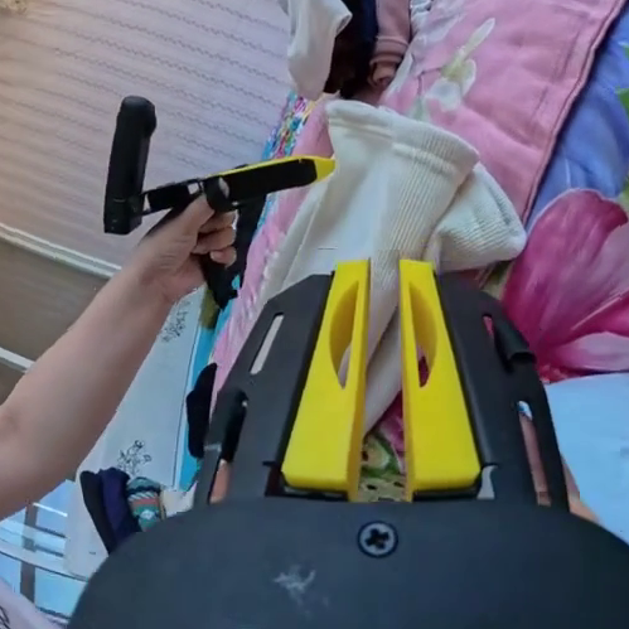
Which is at a greater distance from the camera, the surface at (x=245, y=53) or the surface at (x=603, y=417)?
=> surface at (x=245, y=53)
What is the depth separation between the surface at (x=216, y=51) and the surface at (x=77, y=232), the farther of the two, in cm?
=> 58
Which of the surface at (x=125, y=440) and the surface at (x=620, y=24) is the camera farther from?
=> surface at (x=125, y=440)
Can you tell how far the surface at (x=149, y=3) is from the camera, in cm?
=> 150
how far away is the surface at (x=216, y=51) from the surface at (x=620, y=24)
Use cm.
=> 244
How far is it from the surface at (x=77, y=232) over to the surface at (x=149, y=3), in cm?
=> 171
